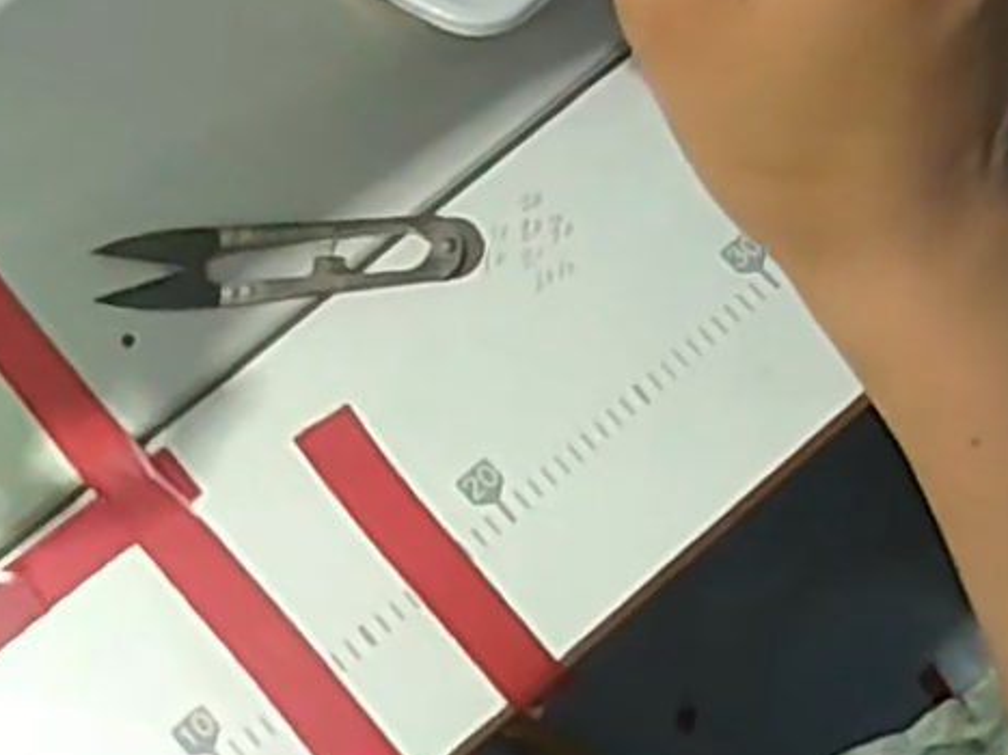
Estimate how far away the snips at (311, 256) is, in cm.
37.6
